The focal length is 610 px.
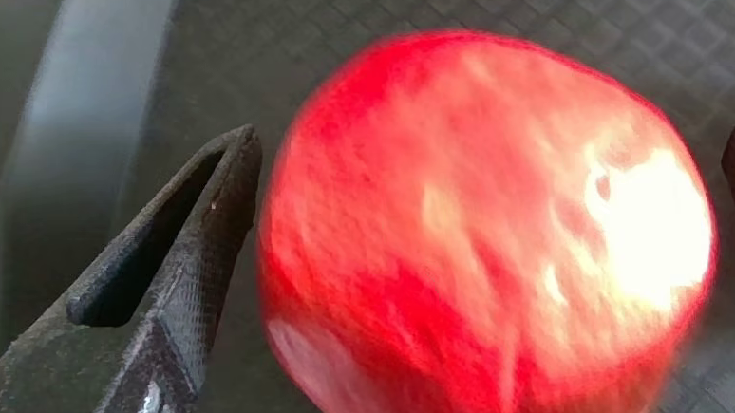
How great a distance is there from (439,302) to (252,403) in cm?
10.1

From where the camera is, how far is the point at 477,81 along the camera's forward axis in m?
0.087

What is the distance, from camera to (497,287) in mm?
78

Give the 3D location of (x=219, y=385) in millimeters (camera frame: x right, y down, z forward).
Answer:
(-38, 47, 170)

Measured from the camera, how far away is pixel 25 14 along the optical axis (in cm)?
19.6

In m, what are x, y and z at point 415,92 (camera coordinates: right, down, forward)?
(0.007, -0.017, 0.088)

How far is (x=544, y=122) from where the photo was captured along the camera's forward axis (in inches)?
3.26

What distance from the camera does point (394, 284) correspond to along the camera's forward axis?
0.083 metres

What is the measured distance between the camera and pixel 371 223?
0.278 feet

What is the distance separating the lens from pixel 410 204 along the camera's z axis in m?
0.083

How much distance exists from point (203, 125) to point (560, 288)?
14.9 centimetres

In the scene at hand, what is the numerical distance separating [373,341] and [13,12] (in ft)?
0.570

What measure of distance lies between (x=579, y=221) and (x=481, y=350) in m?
0.021

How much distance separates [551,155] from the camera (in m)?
0.081

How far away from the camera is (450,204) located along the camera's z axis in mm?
81

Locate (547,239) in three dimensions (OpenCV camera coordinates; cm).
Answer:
(2.4, 0.4, 7.8)
